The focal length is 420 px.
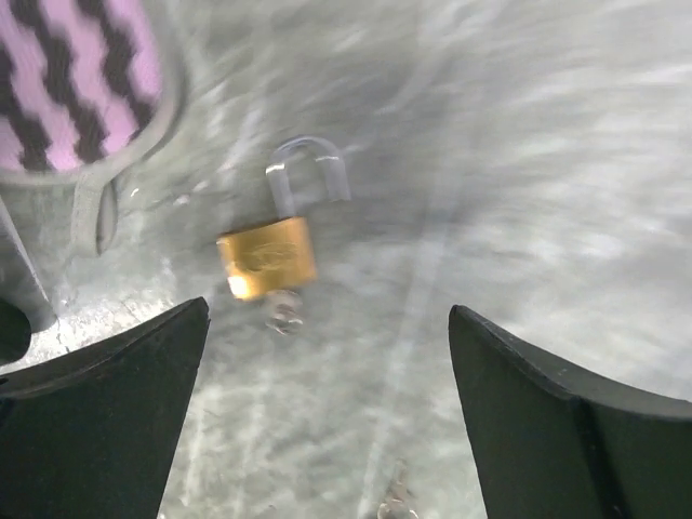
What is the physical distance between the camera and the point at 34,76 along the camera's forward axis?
14.9 centimetres

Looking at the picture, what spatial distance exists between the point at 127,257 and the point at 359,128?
0.12 m

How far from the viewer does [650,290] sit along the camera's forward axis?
0.27m

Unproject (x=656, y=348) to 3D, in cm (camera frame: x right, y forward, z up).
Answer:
(21.5, 28.8, -6.0)

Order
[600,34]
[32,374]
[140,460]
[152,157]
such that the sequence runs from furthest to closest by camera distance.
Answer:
[600,34] → [152,157] → [140,460] → [32,374]

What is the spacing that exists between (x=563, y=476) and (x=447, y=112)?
175 millimetres

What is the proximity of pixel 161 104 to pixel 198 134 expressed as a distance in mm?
22

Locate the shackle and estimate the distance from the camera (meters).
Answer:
[308,171], 0.199 meters

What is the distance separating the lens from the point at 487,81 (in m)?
0.21

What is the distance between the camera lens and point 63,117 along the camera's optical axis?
15.3 cm

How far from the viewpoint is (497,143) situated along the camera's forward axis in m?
0.22

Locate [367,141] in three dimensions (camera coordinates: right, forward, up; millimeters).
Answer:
(11, 201, 58)

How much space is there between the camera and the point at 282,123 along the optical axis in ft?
0.62

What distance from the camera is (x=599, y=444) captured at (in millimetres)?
61

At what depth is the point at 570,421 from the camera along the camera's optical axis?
0.227 feet

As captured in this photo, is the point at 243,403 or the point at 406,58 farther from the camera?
the point at 243,403

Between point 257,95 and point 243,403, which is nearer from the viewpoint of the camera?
point 257,95

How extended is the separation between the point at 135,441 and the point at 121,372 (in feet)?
0.06
